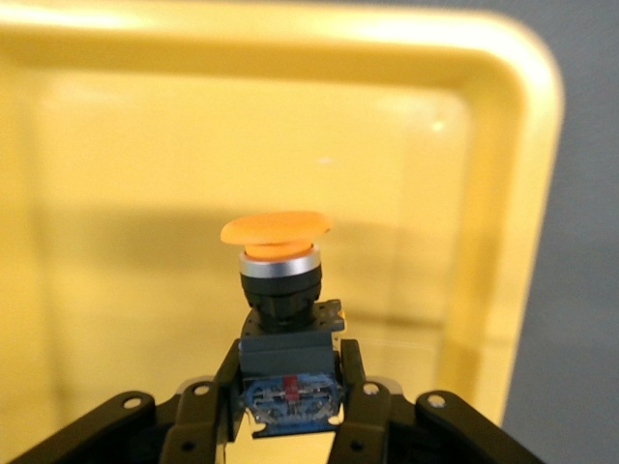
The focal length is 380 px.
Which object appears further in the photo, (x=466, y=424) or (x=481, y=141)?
(x=481, y=141)

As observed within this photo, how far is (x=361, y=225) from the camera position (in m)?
0.19

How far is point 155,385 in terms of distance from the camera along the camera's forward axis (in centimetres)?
21.4

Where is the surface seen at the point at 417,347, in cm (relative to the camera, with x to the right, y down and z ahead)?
(5.7, 6.1, 20.1)

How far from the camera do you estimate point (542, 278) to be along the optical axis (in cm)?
19.2

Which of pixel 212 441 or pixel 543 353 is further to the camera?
pixel 543 353

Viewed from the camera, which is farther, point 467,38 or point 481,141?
point 481,141

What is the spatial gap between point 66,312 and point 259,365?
14.1 cm

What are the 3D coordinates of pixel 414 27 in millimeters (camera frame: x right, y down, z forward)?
(40, -80, 144)

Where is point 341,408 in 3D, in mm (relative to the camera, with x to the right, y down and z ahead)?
(11, 62, 133)

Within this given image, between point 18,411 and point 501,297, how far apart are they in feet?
0.83

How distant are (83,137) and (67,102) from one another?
0.02 metres

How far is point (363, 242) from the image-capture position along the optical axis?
0.620 ft

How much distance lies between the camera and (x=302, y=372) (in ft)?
0.42

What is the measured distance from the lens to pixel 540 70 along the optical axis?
0.14 m

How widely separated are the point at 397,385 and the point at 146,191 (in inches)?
5.79

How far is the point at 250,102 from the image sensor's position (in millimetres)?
177

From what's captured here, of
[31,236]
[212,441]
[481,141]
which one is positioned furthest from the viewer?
[31,236]

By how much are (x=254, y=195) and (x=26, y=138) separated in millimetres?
115

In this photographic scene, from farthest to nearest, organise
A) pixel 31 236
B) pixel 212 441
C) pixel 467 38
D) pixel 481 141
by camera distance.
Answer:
pixel 31 236 > pixel 481 141 > pixel 467 38 > pixel 212 441

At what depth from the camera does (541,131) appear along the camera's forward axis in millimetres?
148

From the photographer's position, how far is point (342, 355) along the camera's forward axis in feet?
0.47

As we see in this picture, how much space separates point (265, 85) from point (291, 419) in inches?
5.60
